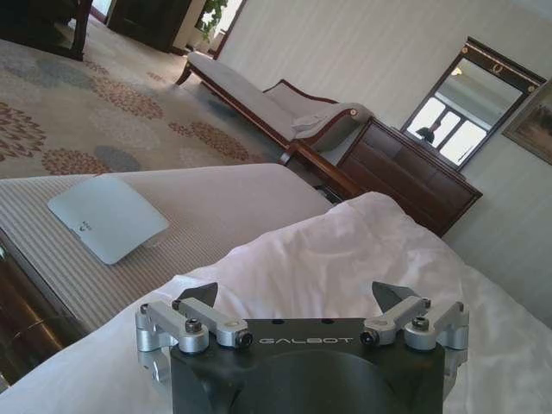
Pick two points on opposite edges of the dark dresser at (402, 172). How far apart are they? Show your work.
Actual size ≈ 113.1 cm
Edges: (354, 143), (465, 210)
Size in the image = sqrt((465 - 354)^2 + (210 - 143)^2) = 130 px
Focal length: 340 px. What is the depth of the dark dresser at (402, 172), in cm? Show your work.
Distance = focal length * actual size / size in the image = 340 * 113.1 / 130 = 295.8 cm
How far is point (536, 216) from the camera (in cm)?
308.5
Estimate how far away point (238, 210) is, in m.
1.100
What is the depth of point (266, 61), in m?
3.948
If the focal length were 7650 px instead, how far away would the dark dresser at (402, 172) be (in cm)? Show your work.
Distance = focal length * actual size / size in the image = 7650 * 113.1 / 130 = 6655.5 cm
